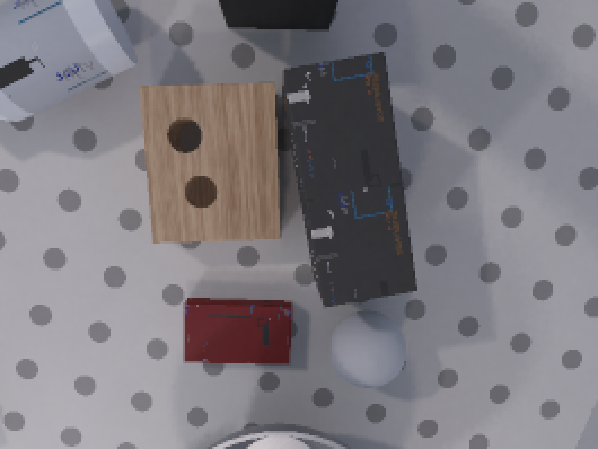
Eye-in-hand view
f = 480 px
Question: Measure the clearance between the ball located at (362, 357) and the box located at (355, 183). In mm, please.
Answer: 23

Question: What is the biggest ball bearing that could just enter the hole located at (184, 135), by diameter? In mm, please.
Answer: 20

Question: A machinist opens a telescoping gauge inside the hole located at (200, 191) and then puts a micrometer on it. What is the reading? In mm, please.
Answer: 20

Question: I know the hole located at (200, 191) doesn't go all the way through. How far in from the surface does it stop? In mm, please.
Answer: 18

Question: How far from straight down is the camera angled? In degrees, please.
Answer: 5

